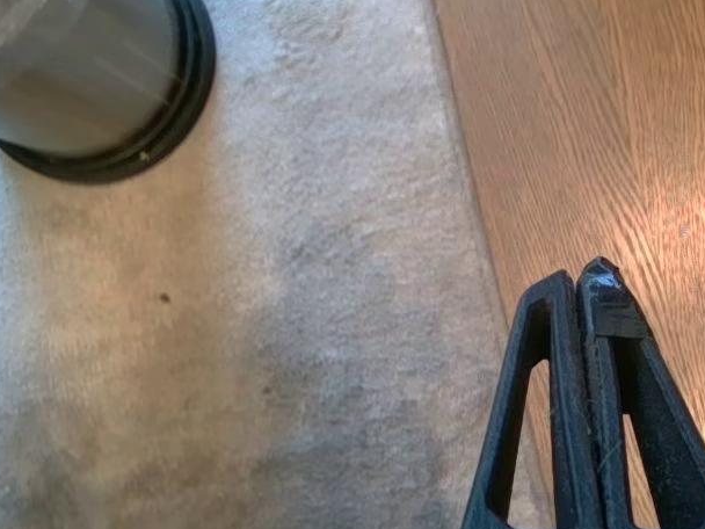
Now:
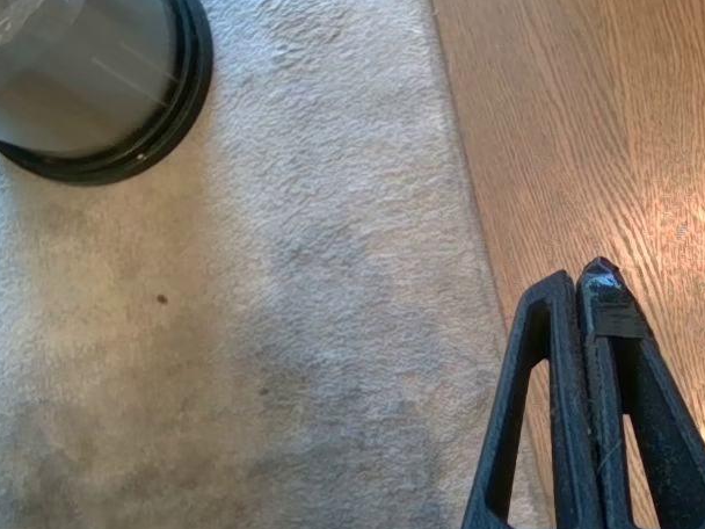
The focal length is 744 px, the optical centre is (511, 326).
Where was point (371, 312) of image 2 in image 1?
[373, 311]
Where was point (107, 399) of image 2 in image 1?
[110, 398]
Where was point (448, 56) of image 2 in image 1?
[450, 55]
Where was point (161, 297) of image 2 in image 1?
[164, 296]
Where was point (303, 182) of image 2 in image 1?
[305, 181]
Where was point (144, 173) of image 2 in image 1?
[147, 172]
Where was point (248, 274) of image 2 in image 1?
[250, 273]
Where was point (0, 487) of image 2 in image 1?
[4, 485]
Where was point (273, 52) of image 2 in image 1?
[275, 52]
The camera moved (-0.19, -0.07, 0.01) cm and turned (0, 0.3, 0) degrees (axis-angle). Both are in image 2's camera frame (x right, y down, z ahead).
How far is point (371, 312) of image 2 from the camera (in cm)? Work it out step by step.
Match in image 1: (373, 311)
Lens distortion: small
With the camera's turn undone = (373, 311) rotated by (0, -0.3, 0) degrees = (369, 311)
Shift in x = 369 − 371 = -2 px, too small to triangulate
Estimated depth ≈ 65.4 cm
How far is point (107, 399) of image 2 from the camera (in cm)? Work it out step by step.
Match in image 1: (110, 398)
Lens distortion: small
With the camera's turn undone = (110, 398) rotated by (0, -0.3, 0) degrees = (105, 398)
Shift in x = 105 − 107 = -2 px, too small to triangulate
Estimated depth ≈ 66.5 cm
